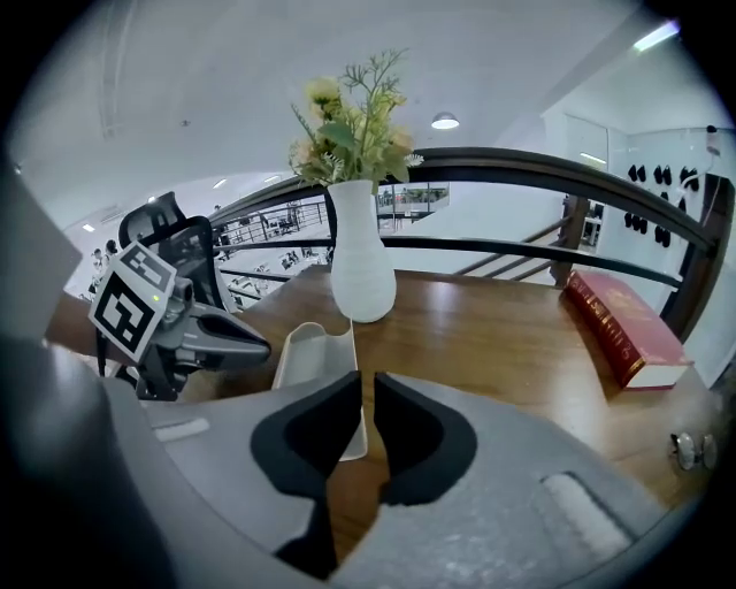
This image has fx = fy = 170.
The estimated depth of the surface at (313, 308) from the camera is 32.9 centimeters.
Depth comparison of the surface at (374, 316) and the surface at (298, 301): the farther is the surface at (298, 301).
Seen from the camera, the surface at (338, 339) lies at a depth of 24.3 centimeters.
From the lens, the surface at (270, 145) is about 301.8 centimeters away.
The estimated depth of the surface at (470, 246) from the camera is 42.2 centimeters.
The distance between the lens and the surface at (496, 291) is 30.7 centimeters.
